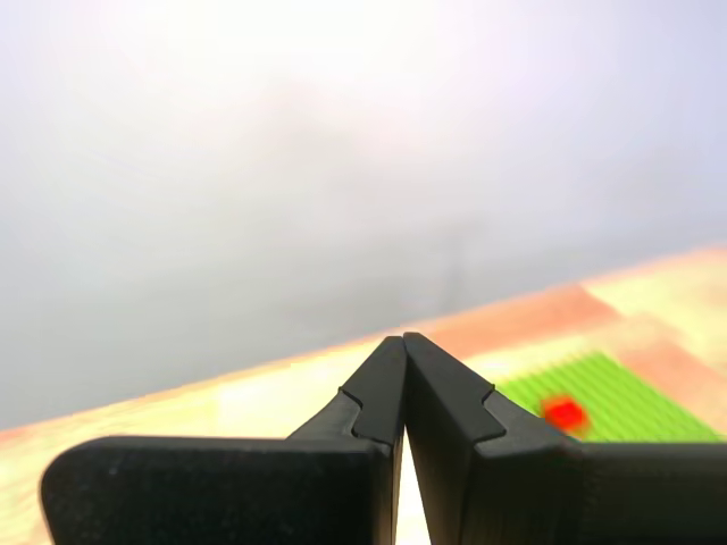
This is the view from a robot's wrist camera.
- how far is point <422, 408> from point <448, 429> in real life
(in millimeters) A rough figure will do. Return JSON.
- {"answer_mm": 15}
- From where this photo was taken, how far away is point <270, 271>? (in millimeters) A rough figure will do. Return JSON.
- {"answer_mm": 1020}
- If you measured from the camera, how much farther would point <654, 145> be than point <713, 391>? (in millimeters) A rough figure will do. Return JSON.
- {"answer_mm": 800}
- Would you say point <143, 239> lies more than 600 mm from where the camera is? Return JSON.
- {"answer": true}
